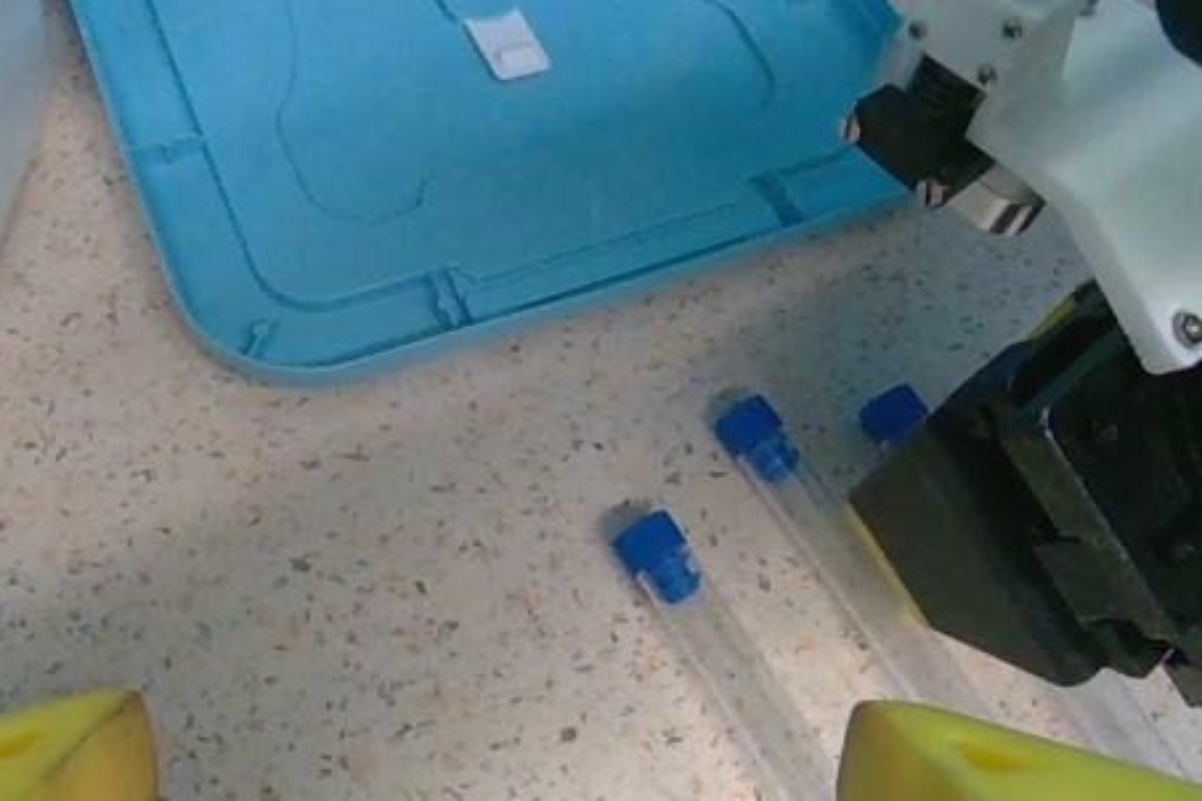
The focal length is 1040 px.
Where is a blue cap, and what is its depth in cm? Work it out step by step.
Position in the image: (754, 431)
Edges: (732, 406), (785, 476)
Apparent span = √((785 − 732)² + (476 − 406)²) = 88 px
Actual span ≈ 2.2 cm
Distance from the camera = focal length × actual span ÷ apparent span = 1040 × 2.2 ÷ 88 = 26.0 cm
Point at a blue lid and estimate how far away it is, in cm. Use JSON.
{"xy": [476, 33], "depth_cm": 32.6}
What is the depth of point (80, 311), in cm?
27.5
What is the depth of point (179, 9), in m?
0.321
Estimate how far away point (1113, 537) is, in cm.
16.4
